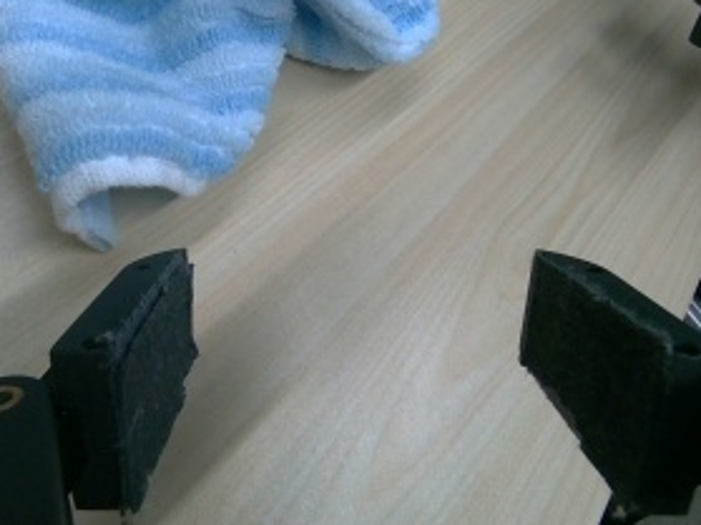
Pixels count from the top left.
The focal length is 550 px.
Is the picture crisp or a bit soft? A bit soft and grainy
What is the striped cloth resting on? The striped cloth is resting on a light surface with a wood-grain pattern.
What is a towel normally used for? Drying or wiping things
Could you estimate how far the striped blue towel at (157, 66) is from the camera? 13.7 cm
